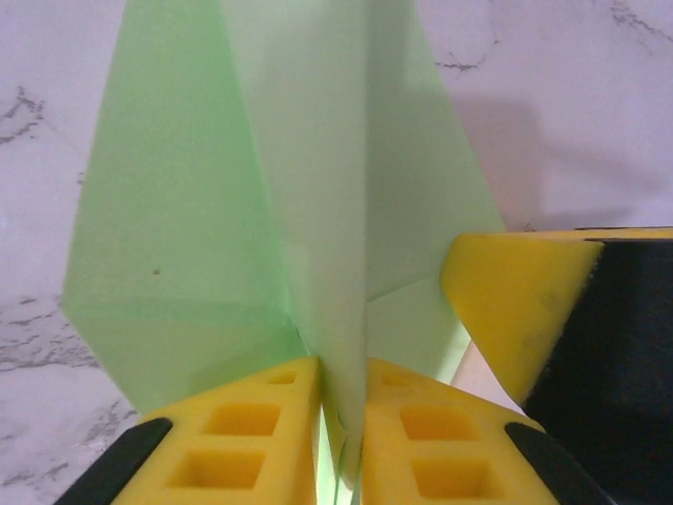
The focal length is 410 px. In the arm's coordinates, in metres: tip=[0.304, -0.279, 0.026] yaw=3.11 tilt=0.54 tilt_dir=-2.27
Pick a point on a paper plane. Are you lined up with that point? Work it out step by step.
Paper plane: pixel (315, 189)
Spot straight below the gripper: (339, 379)
Error right in the image: about -0.001 m
Error up in the image: about 0.044 m
Image right, in the arm's axes = (cos(yaw), sin(yaw)) = (cos(3.11), sin(3.11)) = (-1.000, 0.032)
Image up, in the arm's axes = (-sin(yaw), cos(yaw)) = (-0.032, -1.000)
Move = error right * image right + error up * image up = -0.001 * (-1.000, 0.032) + 0.044 * (-0.032, -1.000) = (0.000, -0.044) m
Target = tip + move = (0.304, -0.279) + (0.000, -0.044) = (0.304, -0.323) m
Distance to move = sqrt(0.000^2 + (-0.044)^2) = 0.044 m
Lined up (within 0.02 m)? 0.044 >= 0.02, so no
